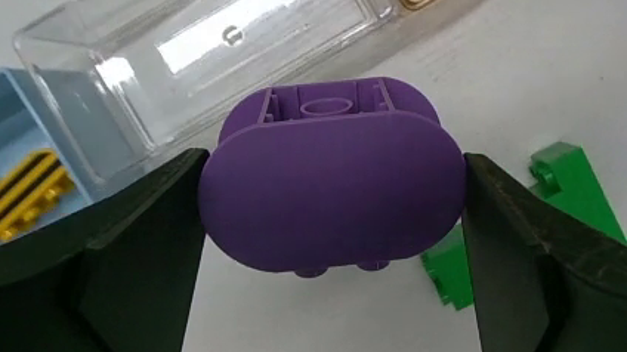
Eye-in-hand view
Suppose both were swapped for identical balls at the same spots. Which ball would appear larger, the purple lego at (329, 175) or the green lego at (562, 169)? the purple lego
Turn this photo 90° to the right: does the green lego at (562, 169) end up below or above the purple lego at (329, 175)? below
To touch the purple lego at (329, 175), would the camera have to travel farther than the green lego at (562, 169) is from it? no
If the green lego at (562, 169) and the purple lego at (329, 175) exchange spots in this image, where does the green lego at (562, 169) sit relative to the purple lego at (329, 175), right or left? left
